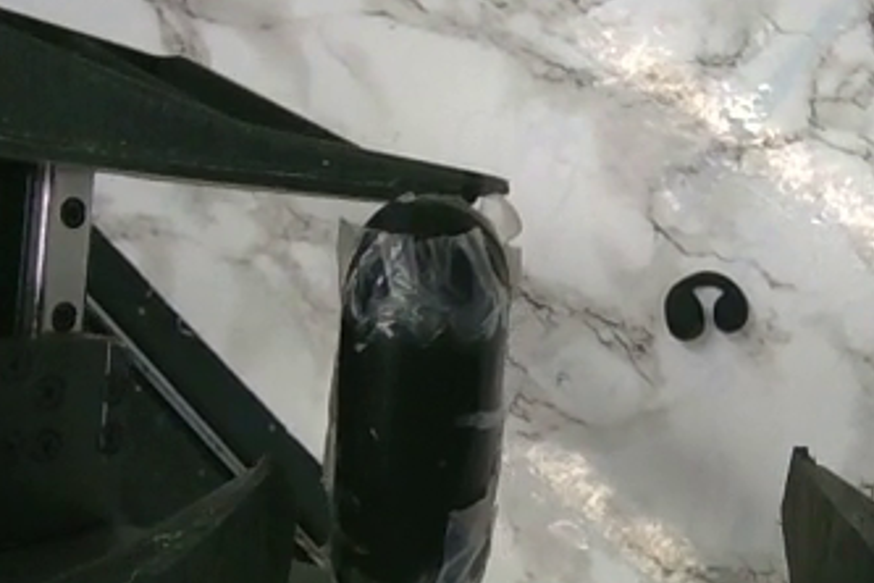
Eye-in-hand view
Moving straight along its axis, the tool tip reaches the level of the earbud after 14.6 cm.
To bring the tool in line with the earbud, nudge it right.
